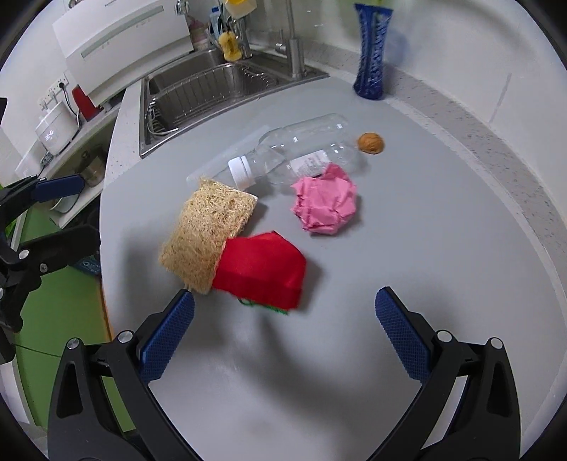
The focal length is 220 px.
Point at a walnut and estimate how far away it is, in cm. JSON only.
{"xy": [371, 143], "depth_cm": 23.5}
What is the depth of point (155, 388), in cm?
13.9
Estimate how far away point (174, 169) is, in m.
0.269
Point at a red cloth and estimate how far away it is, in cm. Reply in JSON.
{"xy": [262, 269], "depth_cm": 14.3}
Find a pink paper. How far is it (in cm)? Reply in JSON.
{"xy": [325, 204], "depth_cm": 17.6}
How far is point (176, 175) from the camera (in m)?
0.263
